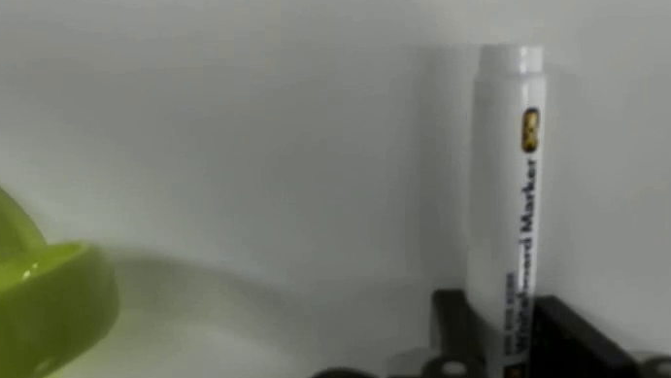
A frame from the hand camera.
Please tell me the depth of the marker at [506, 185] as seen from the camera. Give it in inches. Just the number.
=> 5.8
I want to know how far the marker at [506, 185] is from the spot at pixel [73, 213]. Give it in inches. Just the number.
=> 4.3
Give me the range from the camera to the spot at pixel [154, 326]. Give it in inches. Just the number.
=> 7.4
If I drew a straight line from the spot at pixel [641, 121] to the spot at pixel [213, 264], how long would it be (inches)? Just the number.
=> 4.2
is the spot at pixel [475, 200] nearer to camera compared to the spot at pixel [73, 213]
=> Yep
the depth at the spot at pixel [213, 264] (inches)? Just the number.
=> 7.2
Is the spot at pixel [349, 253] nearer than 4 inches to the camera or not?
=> Nope
